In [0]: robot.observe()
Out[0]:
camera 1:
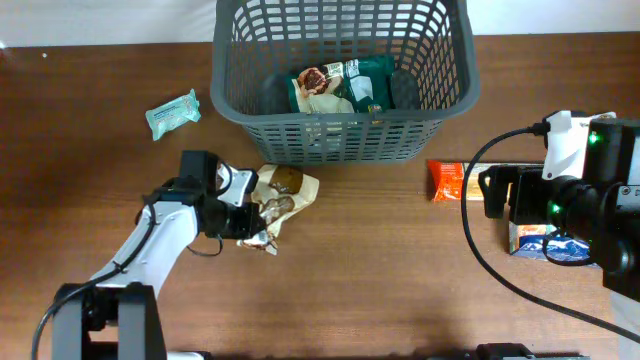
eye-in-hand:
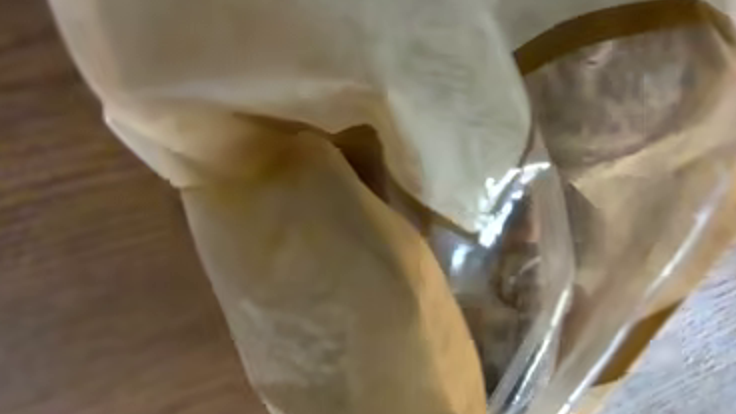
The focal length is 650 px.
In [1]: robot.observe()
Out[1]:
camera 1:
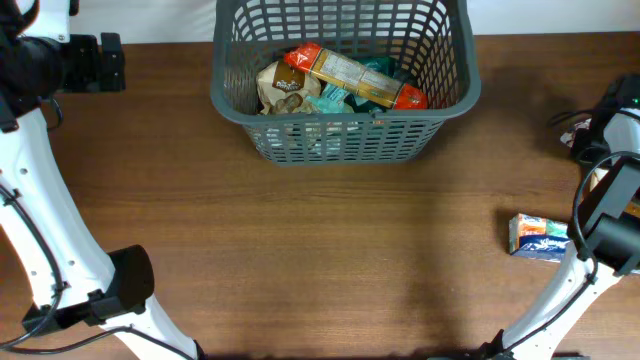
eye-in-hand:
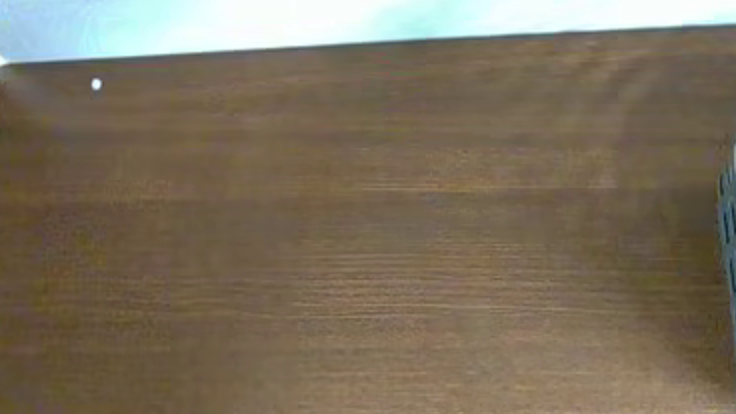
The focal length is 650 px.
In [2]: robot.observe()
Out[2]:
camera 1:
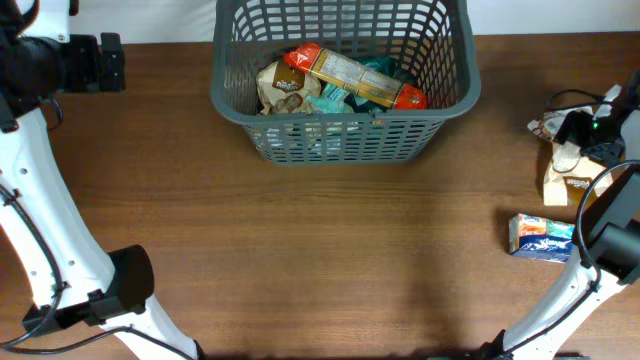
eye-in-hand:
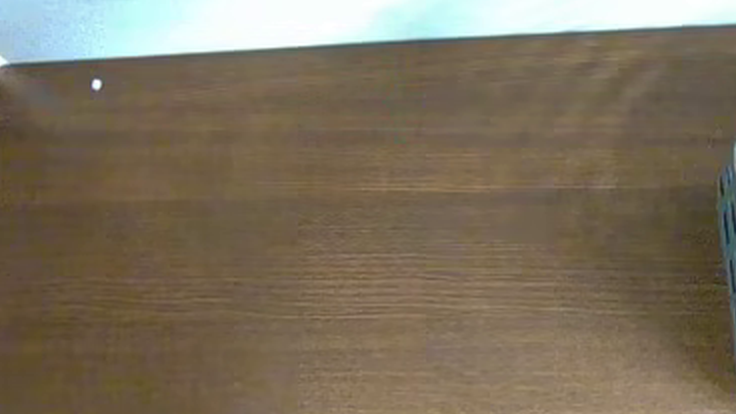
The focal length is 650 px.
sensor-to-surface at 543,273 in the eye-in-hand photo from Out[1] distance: 20 in
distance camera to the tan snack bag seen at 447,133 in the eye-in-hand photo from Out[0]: 4 in
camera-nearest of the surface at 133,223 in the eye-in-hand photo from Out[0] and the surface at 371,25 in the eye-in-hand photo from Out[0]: the surface at 371,25 in the eye-in-hand photo from Out[0]
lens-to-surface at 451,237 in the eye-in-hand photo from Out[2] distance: 21 in
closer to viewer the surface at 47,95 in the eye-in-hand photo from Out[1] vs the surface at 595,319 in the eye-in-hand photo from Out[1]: the surface at 595,319 in the eye-in-hand photo from Out[1]
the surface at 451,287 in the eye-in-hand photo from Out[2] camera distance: 20 in
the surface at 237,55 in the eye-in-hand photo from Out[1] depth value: 25 in
